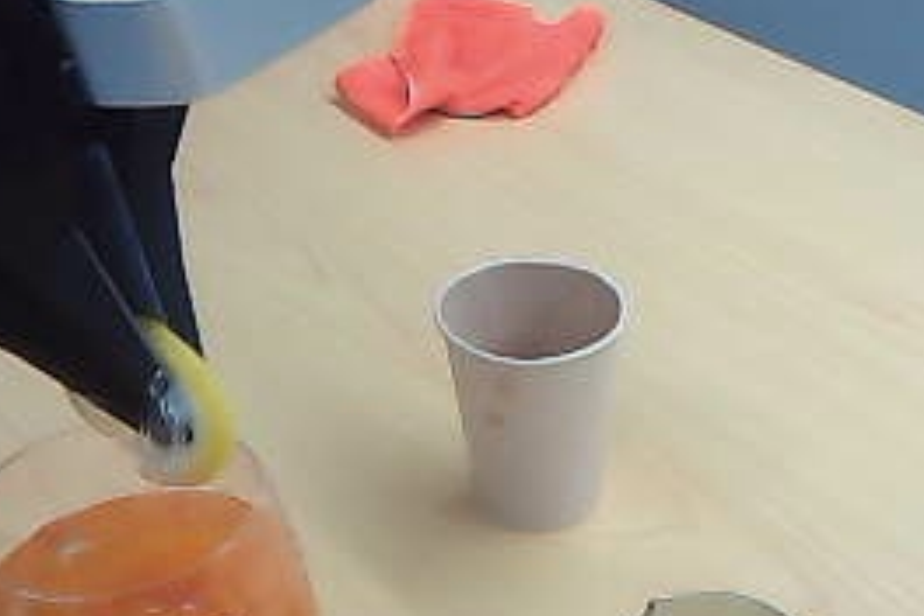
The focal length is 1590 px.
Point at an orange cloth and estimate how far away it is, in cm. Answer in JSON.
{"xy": [474, 54], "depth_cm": 99.1}
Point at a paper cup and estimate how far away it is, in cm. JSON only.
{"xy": [526, 327], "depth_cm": 66.4}
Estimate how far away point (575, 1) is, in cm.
112.7
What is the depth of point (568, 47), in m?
1.017
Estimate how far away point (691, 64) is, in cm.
104.2
